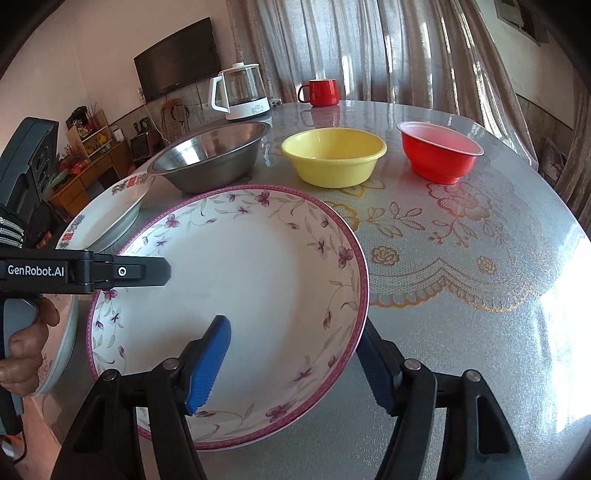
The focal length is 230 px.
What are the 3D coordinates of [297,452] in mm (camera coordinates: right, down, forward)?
(3, 96, 81)

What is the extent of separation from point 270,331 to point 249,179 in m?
0.206

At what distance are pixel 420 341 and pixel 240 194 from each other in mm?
184

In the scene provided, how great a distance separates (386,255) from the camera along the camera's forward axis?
158 mm

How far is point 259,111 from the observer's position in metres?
0.535

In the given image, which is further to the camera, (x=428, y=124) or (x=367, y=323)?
(x=428, y=124)

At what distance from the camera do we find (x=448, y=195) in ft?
0.660

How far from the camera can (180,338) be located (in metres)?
0.128

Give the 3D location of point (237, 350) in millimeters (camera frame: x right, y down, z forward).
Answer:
(-30, 52, 119)

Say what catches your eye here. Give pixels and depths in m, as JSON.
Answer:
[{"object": "yellow bowl", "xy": [332, 174], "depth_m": 0.202}, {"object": "red bowl", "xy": [440, 166], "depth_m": 0.195}, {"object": "kettle", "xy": [240, 92], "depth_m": 0.497}, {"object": "red mug", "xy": [321, 92], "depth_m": 0.518}, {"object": "steel bowl", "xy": [214, 166], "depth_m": 0.222}]

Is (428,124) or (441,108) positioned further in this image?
(441,108)

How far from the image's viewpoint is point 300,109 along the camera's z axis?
0.550 metres

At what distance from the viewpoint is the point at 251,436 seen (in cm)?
6.9

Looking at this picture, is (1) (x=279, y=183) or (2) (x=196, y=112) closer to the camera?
(1) (x=279, y=183)

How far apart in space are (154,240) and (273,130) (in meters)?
0.355

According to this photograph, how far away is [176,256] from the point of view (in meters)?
0.179

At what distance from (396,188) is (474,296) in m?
0.141

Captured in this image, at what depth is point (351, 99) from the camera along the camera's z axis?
1350 mm
